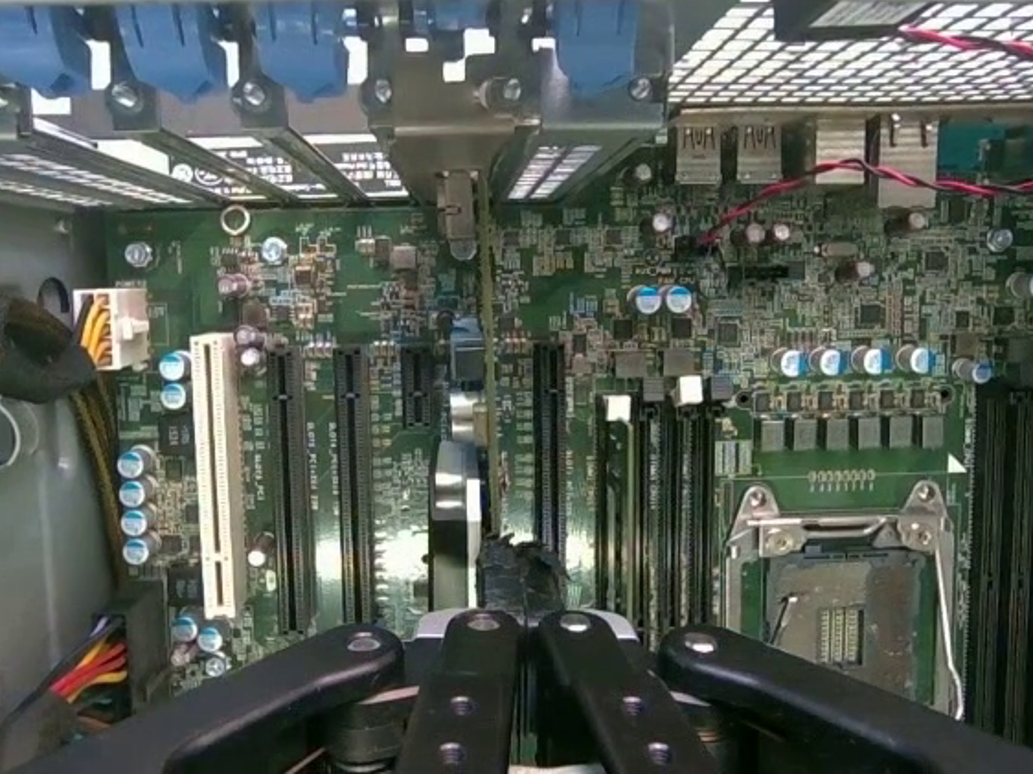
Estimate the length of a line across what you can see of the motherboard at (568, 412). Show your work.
True span ≈ 27.8 cm
Opposite edges: (118, 398), (992, 427)
Apparent span = sqrt((992 - 118)^2 + (427 - 398)^2) = 874 px
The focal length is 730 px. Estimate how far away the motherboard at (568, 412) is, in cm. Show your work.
Distance from the camera = focal length * true span / apparent span = 730 * 27.8 / 874 = 23.2 cm
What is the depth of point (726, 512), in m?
0.232
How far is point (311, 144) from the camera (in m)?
0.134
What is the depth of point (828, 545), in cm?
23.3
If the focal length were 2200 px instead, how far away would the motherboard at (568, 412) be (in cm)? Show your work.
Distance from the camera = focal length * true span / apparent span = 2200 * 27.8 / 874 = 70.0 cm
